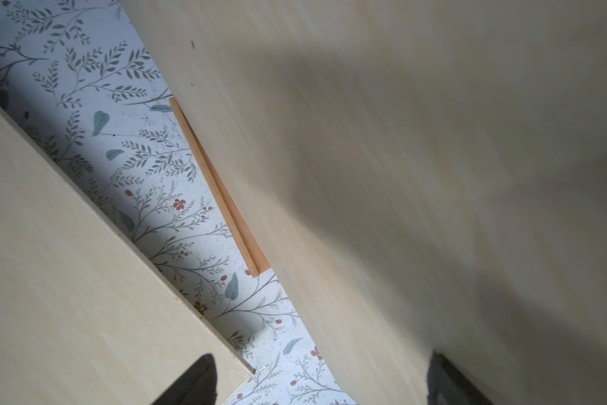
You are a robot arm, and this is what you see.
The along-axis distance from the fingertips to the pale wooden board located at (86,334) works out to 13.3 cm.
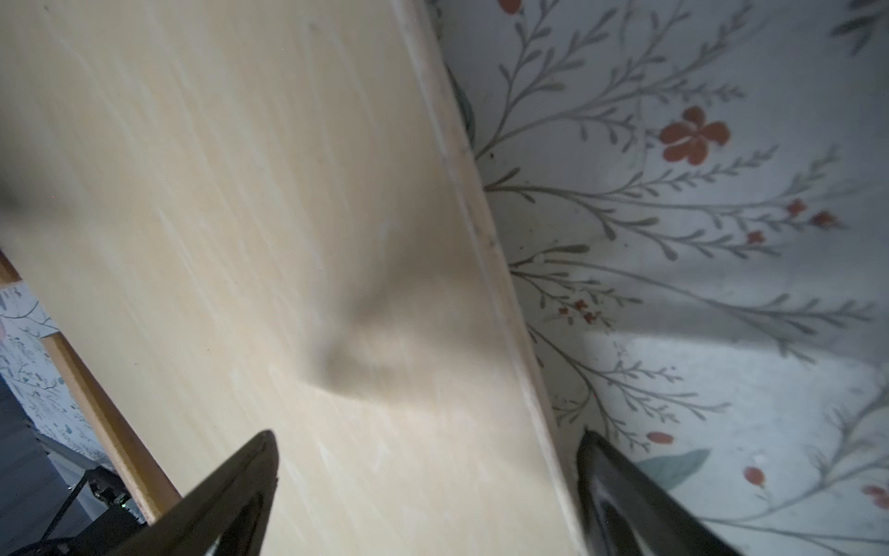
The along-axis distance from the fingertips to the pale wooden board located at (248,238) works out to 2.3 cm.
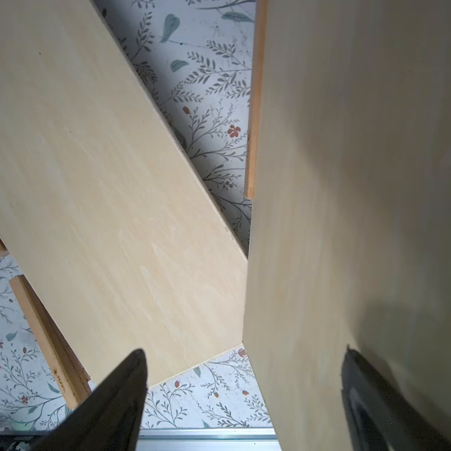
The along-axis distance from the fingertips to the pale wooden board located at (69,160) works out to 22.7 cm.
